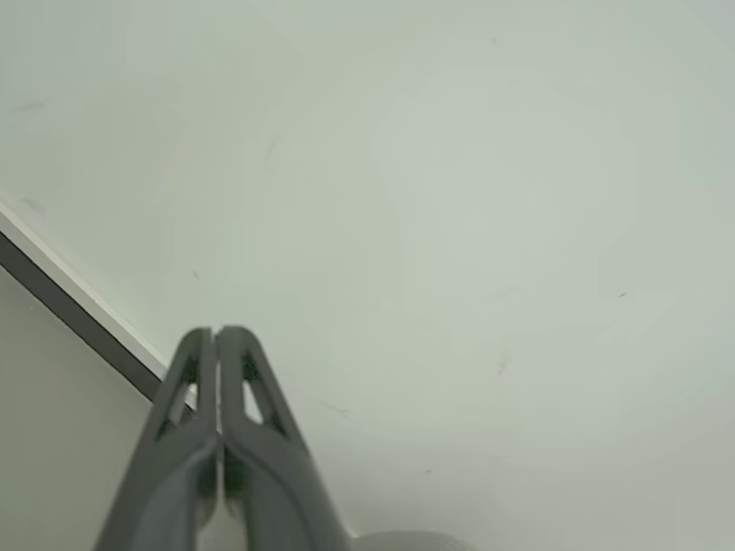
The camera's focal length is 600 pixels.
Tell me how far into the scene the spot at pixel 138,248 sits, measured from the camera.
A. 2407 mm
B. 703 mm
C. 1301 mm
B. 703 mm
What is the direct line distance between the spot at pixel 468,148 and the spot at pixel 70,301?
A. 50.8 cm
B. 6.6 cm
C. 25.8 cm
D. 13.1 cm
A. 50.8 cm
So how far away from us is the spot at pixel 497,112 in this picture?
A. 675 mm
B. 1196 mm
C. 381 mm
A. 675 mm
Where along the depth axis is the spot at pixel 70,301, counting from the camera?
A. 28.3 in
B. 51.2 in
A. 28.3 in
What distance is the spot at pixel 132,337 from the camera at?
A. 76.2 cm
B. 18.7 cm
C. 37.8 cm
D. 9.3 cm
A. 76.2 cm
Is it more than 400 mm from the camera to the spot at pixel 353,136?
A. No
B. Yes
B. Yes
